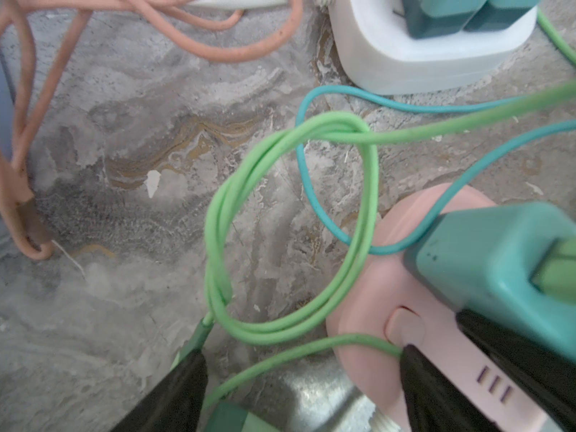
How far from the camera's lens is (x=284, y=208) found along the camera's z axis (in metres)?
0.129

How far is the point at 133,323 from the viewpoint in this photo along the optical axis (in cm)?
12.0

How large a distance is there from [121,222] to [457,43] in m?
0.178

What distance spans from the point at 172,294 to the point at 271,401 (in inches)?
2.74

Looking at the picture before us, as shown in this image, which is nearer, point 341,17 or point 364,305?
point 364,305

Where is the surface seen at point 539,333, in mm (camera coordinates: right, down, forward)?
(60, 26, 53)

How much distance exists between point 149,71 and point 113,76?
0.017 metres

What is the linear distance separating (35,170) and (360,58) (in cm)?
16.5

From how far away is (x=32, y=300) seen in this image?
11.9cm

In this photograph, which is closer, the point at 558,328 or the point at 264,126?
the point at 558,328

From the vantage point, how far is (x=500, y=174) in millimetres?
137

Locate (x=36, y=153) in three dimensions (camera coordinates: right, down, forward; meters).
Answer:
(-0.121, -0.028, 0.125)

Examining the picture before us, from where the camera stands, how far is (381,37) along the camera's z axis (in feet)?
0.353

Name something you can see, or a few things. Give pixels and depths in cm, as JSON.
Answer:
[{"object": "plug", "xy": [495, 262], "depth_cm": 5.4}, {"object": "socket", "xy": [376, 302], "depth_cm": 9.7}]

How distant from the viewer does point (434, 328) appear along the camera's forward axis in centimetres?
9.7

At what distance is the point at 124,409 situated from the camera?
0.116m

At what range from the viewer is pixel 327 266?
0.127 m

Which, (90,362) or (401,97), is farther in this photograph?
(401,97)
